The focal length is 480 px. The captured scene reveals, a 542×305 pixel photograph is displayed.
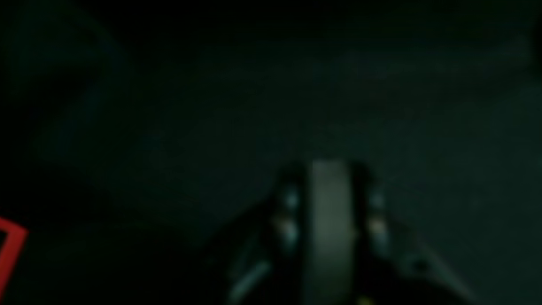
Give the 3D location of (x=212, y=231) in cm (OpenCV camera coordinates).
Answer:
(-2.5, 3.5, 21.2)

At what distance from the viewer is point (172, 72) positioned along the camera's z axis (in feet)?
0.769

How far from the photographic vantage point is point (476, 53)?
17.7 centimetres

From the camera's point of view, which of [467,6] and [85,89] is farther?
[85,89]

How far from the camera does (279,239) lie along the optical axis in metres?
0.091

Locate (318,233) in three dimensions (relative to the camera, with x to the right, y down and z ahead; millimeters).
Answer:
(10, 16, 96)

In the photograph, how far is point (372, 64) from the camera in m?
0.194

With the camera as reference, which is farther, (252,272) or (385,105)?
(385,105)

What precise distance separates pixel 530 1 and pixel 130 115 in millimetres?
177

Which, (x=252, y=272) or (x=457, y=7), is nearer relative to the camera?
(x=252, y=272)

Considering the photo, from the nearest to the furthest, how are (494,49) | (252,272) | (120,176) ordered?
1. (252,272)
2. (494,49)
3. (120,176)

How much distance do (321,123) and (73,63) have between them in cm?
13.4

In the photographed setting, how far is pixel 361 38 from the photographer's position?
0.649ft

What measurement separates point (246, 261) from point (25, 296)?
0.694ft

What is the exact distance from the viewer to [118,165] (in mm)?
239

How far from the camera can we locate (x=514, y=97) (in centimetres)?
16.8

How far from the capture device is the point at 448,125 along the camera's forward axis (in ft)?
0.579

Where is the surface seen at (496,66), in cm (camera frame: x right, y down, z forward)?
(8.2, -3.1, 17.3)

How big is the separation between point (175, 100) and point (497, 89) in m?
0.139

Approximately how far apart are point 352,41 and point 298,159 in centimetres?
5.2

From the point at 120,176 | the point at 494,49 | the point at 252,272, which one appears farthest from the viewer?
the point at 120,176

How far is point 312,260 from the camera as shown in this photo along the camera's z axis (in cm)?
9.5

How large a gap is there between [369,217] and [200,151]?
137 mm
